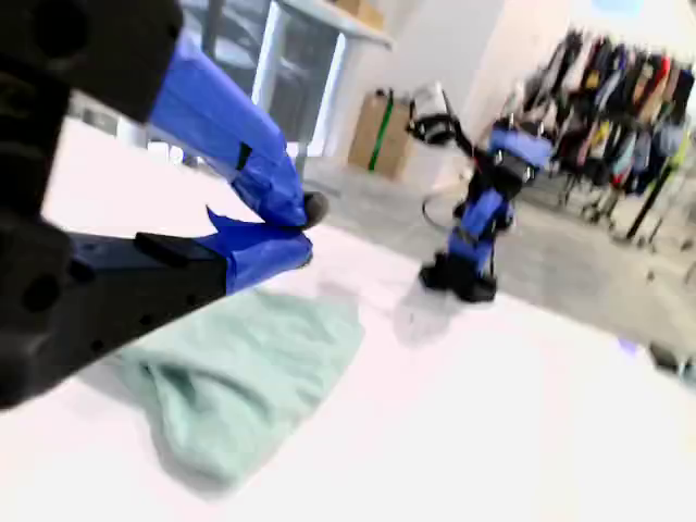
Relative to the camera, point (26, 507) sits at a depth of 7.2 in.
The distance from point (131, 497) to point (51, 451) is 1.8 in.
Along the camera's viewing axis, point (111, 498) is 7.5 in out.
Point (111, 498) and point (57, 452) are 1.4 in apart.
